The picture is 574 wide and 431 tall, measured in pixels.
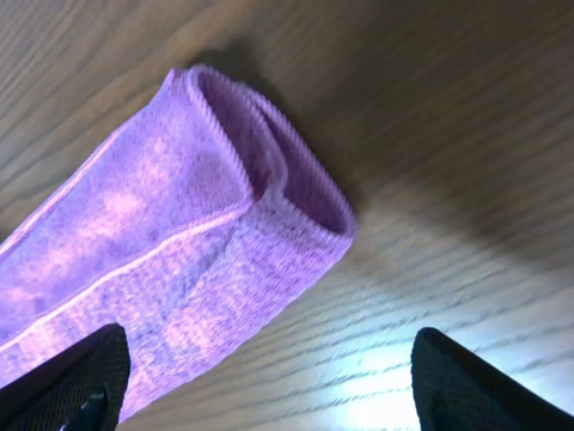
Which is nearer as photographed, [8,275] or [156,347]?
[156,347]

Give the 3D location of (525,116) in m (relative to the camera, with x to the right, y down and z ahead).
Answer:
(0.077, -0.032, 0.129)

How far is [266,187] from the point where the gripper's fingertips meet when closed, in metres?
0.07

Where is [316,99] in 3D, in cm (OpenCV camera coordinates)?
(1.2, -4.7, 15.7)

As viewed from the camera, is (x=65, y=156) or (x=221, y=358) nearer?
(x=221, y=358)

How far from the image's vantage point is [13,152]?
0.24 meters

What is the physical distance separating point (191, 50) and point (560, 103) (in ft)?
0.48

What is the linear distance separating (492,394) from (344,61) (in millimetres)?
124

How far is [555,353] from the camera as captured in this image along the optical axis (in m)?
0.13

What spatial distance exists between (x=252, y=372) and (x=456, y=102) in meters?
0.14

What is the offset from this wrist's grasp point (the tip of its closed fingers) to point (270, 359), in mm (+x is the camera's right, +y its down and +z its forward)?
(-2, 31, 82)

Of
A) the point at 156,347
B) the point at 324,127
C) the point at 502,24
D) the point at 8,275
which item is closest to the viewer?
the point at 502,24

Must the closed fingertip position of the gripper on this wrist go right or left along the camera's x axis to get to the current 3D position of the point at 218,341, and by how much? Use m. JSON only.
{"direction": "left", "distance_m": 0.024}

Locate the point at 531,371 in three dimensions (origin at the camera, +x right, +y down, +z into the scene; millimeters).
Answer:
(83, 53, 135)

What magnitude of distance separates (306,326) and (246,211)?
0.198 feet

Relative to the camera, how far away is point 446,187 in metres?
0.14

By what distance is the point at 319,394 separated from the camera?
16.8 cm

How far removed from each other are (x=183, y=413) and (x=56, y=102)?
0.19 metres

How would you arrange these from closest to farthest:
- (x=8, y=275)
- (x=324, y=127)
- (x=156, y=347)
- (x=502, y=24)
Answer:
(x=502, y=24)
(x=324, y=127)
(x=156, y=347)
(x=8, y=275)

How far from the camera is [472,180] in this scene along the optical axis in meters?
0.14

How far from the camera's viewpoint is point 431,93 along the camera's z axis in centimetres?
14.0

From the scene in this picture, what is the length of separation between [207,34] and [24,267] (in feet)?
0.51

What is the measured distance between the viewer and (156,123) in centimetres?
15.7

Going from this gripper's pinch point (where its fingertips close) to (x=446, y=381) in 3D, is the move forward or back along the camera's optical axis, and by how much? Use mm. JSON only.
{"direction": "back", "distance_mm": 20}

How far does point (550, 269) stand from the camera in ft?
0.43

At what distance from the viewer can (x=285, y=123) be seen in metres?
0.16

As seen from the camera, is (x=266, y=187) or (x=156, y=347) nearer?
(x=266, y=187)
